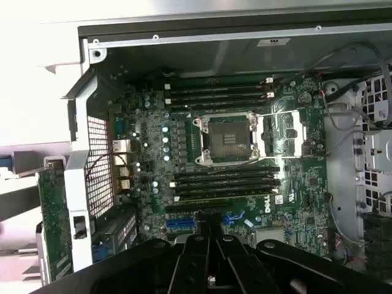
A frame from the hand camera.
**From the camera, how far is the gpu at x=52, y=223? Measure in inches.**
11.9 inches

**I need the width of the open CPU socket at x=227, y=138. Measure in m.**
0.070 meters

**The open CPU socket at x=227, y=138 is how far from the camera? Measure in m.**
0.349 meters

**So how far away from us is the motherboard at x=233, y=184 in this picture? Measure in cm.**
35.1 centimeters

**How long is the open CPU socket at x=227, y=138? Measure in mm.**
139 millimeters

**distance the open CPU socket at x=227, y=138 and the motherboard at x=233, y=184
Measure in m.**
0.068 meters

